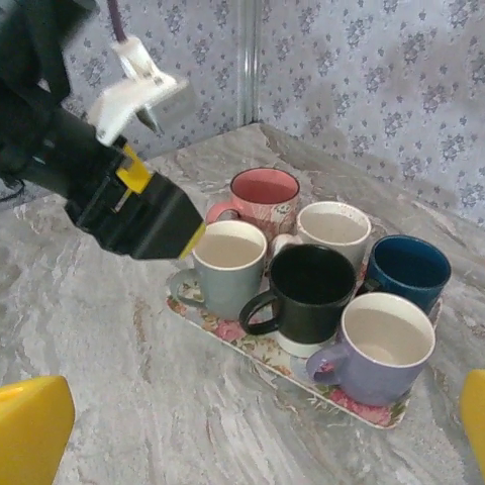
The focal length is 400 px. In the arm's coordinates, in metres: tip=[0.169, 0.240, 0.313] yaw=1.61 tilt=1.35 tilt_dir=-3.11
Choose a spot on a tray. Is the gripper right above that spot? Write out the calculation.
Tray: at (272, 354)
Going straight down, the gripper lands: below the image
Error right in the image ≈ 0.018 m
Error up in the image ≈ 0.219 m
Image right, in the arm's axes = (cos(yaw), sin(yaw)) = (cos(1.61), sin(1.61)) = (-0.039, 0.999)
Image up, in the arm's axes = (-sin(yaw), cos(yaw)) = (-0.999, -0.039)
Move = error right * image right + error up * image up = 0.018 * (-0.039, 0.999) + 0.219 * (-0.999, -0.039) = (-0.219, 0.009) m
Target = tip + move = (0.169, 0.240) + (-0.219, 0.009) = (-0.050, 0.249) m
Distance to move = sqrt((-0.219)^2 + 0.009^2) = 0.219 m
Lined up (within 0.02 m)? 0.219 >= 0.02, so no
